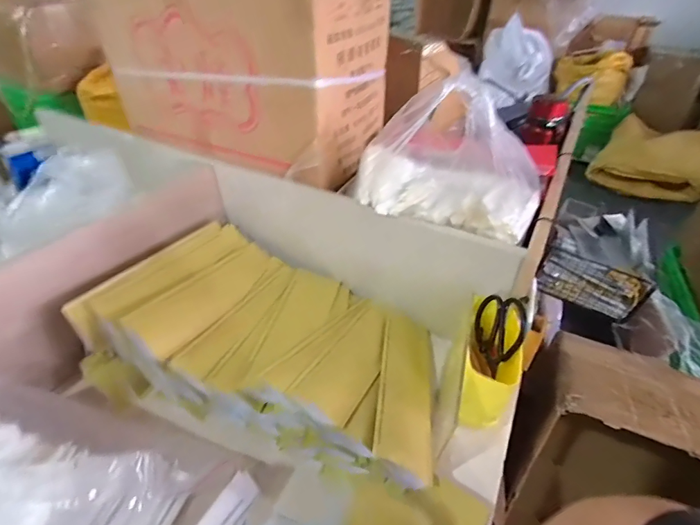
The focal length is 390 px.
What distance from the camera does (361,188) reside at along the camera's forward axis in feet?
1.939

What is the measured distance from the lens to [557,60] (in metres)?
2.063

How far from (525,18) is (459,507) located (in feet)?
8.253

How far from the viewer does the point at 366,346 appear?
1.850ft

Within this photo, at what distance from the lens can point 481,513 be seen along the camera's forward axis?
42.0cm

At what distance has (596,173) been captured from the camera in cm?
202.5

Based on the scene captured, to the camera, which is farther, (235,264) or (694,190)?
(694,190)

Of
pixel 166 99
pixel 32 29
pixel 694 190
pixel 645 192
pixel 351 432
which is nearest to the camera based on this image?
pixel 351 432

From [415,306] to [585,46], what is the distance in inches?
90.20

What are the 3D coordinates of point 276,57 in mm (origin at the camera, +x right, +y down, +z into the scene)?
(-105, -291, 559)

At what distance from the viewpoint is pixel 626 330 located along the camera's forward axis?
91.7 cm

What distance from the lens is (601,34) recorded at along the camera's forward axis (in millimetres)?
2103

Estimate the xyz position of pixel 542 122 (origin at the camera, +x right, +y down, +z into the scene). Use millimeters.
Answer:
(381, -277, 781)

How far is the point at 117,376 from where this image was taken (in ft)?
1.799

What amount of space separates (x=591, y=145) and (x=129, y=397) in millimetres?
2407

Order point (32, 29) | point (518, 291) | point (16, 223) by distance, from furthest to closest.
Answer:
point (32, 29)
point (16, 223)
point (518, 291)

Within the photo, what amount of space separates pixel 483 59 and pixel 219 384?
88.26 inches

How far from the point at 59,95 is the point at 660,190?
2743 millimetres

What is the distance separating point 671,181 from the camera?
1.966m

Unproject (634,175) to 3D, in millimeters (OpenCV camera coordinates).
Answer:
(1478, -452, 2050)

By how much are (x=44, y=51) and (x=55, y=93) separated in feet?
0.436

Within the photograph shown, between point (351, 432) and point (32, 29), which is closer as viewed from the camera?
point (351, 432)
